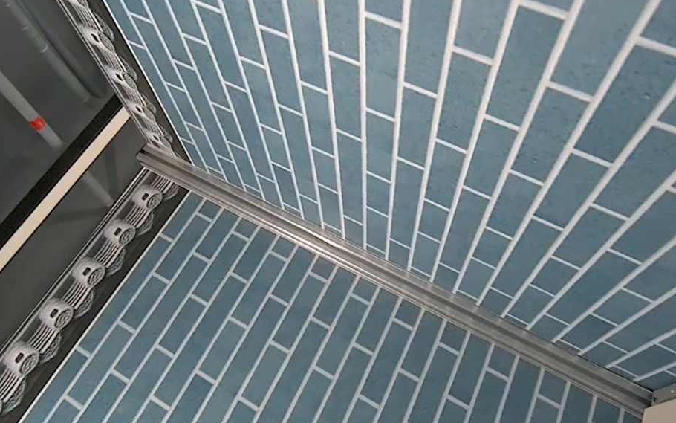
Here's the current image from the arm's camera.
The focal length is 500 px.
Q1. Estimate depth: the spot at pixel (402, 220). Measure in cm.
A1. approx. 71.8 centimetres

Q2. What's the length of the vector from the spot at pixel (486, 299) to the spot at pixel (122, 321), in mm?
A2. approx. 606 millimetres

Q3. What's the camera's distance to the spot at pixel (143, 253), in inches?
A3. approx. 36.4 inches

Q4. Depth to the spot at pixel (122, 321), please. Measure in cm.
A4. approx. 86.9 centimetres

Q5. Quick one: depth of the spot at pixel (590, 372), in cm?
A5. approx. 77.2 centimetres

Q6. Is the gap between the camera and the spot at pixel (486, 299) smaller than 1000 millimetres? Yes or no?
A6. yes

